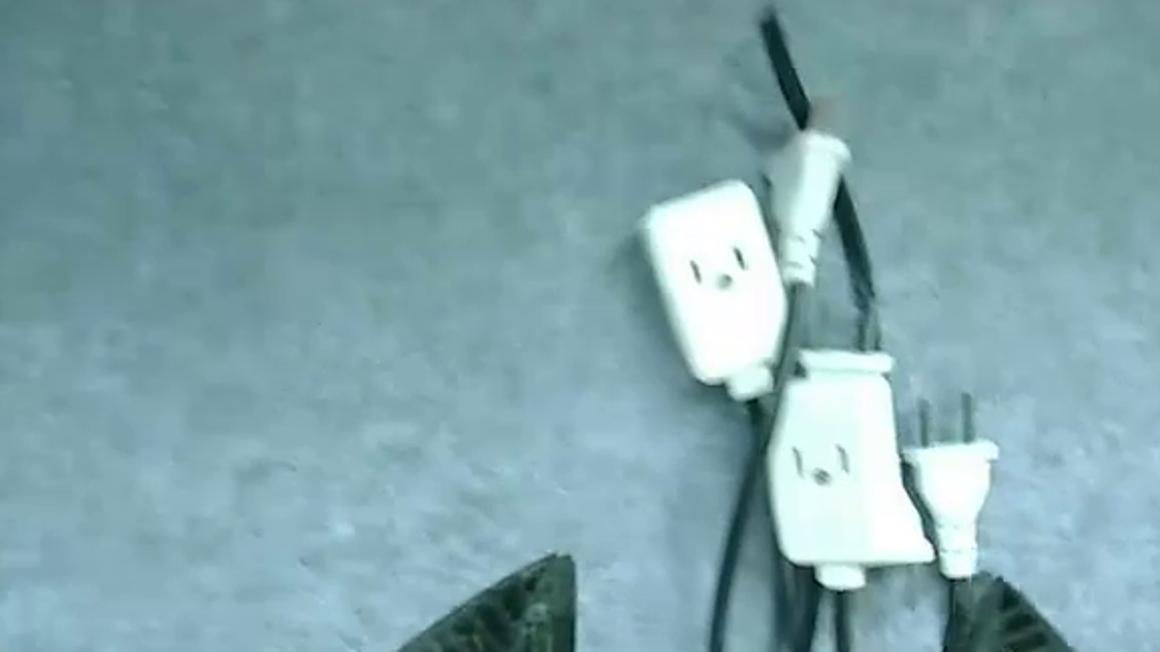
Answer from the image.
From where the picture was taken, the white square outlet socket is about 23.5 centimeters away.
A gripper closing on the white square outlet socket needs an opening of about 3.1 centimeters.
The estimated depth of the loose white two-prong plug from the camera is 24.7 centimeters.
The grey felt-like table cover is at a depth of 24.7 centimeters.
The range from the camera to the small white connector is 23.9 centimeters.
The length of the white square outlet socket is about 5.6 centimeters.
